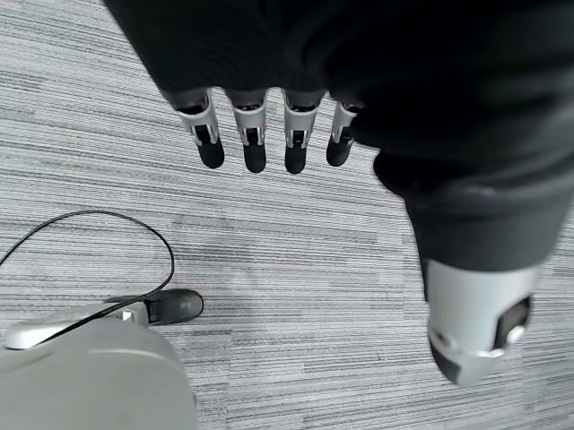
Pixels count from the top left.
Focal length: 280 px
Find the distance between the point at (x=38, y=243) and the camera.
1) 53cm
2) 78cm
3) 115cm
1) 53cm
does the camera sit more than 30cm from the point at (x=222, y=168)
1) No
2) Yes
2) Yes
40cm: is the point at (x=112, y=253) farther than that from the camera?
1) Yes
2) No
1) Yes
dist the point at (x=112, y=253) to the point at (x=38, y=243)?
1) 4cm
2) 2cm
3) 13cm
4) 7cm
3) 13cm
